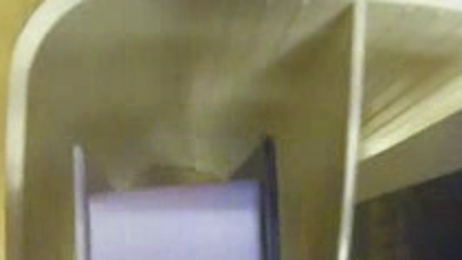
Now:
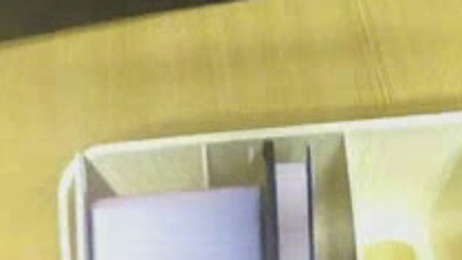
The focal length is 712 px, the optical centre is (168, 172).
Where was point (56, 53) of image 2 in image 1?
out of view
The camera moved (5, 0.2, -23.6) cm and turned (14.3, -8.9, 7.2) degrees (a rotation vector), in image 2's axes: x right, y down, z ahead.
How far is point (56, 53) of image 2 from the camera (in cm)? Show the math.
Same point in image 1: out of view, so can't triangulate
Depth ~ 67.4 cm
